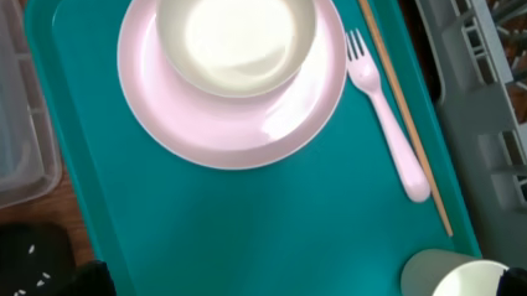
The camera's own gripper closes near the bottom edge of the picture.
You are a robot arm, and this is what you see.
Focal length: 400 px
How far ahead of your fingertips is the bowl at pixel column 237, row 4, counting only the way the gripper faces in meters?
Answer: around 0.289 m
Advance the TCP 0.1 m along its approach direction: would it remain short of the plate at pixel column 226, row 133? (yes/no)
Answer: yes
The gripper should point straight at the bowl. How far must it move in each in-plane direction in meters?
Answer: left by 0.058 m and up by 0.026 m
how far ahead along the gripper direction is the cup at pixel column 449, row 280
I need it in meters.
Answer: around 0.133 m
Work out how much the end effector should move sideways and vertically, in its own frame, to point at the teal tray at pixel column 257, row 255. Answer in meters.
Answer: left by 0.041 m and down by 0.167 m
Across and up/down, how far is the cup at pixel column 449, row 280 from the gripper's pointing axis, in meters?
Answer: right by 0.098 m and down by 0.133 m
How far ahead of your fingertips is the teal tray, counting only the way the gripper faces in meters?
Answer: around 0.194 m
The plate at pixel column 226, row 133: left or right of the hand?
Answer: left
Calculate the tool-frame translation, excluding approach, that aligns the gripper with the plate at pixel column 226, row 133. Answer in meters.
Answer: left by 0.067 m and down by 0.071 m
